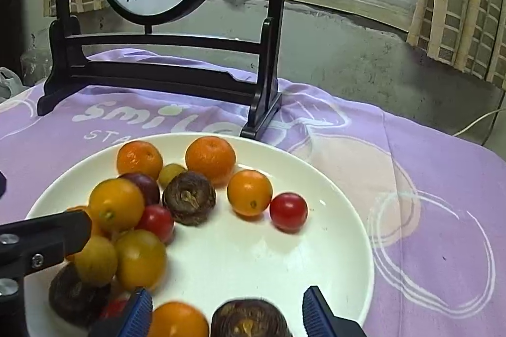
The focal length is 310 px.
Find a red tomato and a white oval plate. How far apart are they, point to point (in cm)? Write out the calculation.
Red tomato: pixel (289, 208), depth: about 23.4 cm
White oval plate: pixel (230, 258), depth: about 22.7 cm
Gap across the image: about 5.8 cm
Depth gap = 23.4 - 22.7 = 0.7 cm
Straight-line distance = sqrt(gap across the image^2 + depth gap^2) = sqrt(5.8^2 + 0.7^2) = 5.8 cm
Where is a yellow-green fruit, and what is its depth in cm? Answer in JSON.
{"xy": [97, 260], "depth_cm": 15.9}
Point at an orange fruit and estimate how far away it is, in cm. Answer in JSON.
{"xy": [178, 336], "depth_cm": 14.6}
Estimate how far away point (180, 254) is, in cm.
22.8
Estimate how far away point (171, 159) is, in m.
0.293
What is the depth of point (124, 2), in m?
0.350
